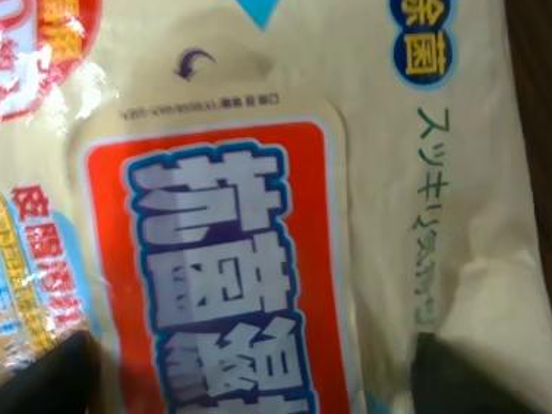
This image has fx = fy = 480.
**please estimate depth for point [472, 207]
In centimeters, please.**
9.3 cm

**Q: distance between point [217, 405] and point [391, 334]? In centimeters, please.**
3.4 cm

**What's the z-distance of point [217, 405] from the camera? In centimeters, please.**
8.5 cm

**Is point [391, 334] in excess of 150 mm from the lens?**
No

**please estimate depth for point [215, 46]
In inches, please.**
3.2 in

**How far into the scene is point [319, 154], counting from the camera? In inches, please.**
3.3 in

